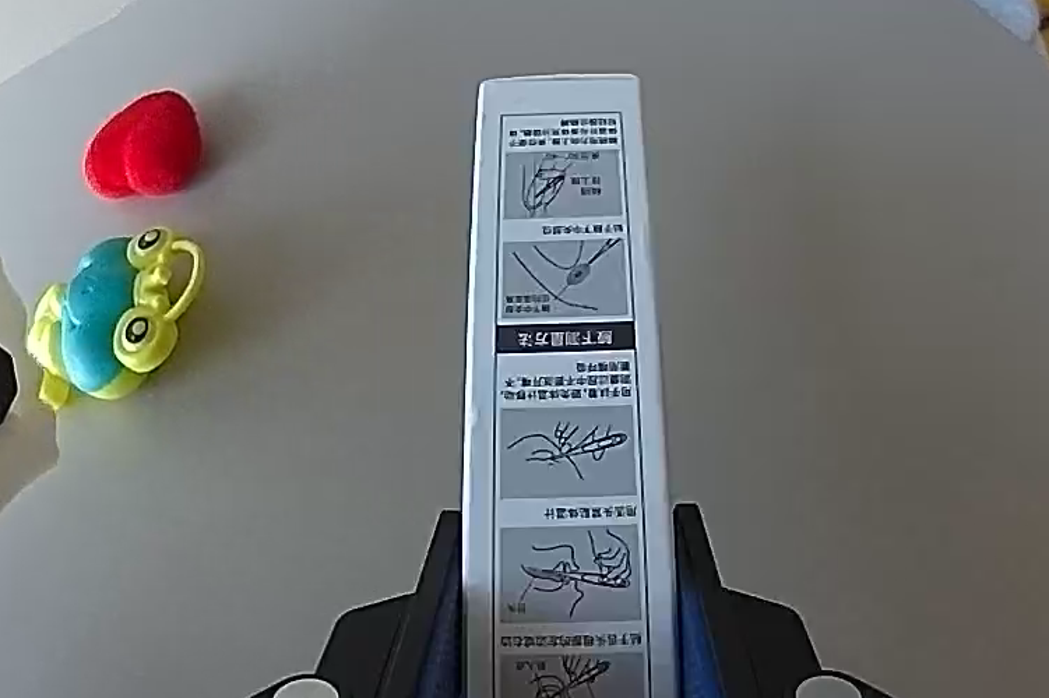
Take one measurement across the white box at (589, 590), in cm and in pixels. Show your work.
Actual span ≈ 2.5 cm
Opposite edges: (466, 594), (672, 588)
Apparent span = √((672 - 466)² + (594 - 588)²) = 206 px
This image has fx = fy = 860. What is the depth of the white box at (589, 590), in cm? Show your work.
Depth = focal length × actual span / apparent span = 860 × 2.5 / 206 = 10.4 cm
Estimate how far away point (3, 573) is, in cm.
21.6
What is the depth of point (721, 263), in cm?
24.8
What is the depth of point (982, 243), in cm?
24.2
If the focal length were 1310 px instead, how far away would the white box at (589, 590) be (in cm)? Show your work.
Depth = focal length × actual span / apparent span = 1310 × 2.5 / 206 = 15.9 cm
